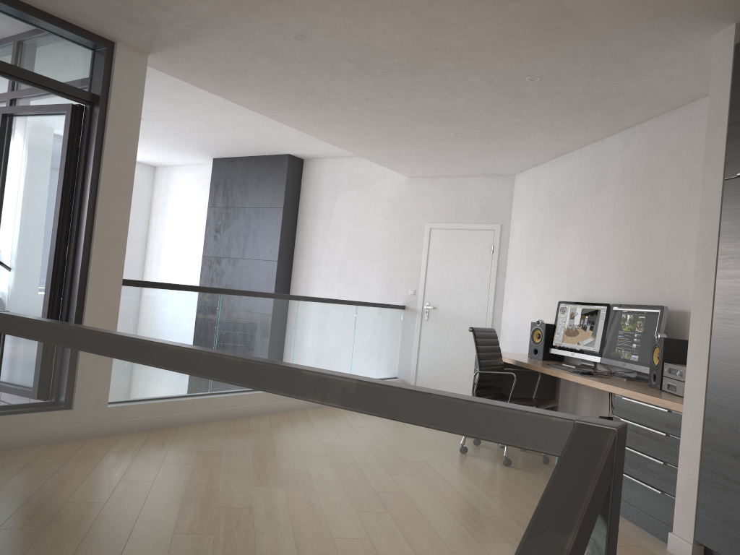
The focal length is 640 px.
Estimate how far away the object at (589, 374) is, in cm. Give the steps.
Edges: (572, 372), (611, 376)
Real size ≈ 28.0 cm
Size in pixels = √((611 - 572)² + (376 - 372)²) = 39 px
Depth = focal length · real size / size in pixels = 640 · 28.0 / 39 = 459.5 cm
